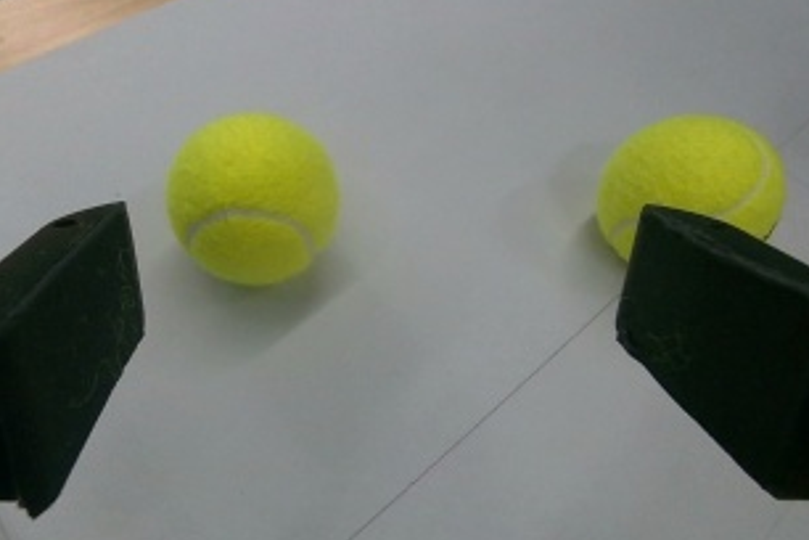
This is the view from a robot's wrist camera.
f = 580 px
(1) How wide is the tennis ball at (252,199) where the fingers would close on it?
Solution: 61 millimetres
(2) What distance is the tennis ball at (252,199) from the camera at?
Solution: 195 millimetres
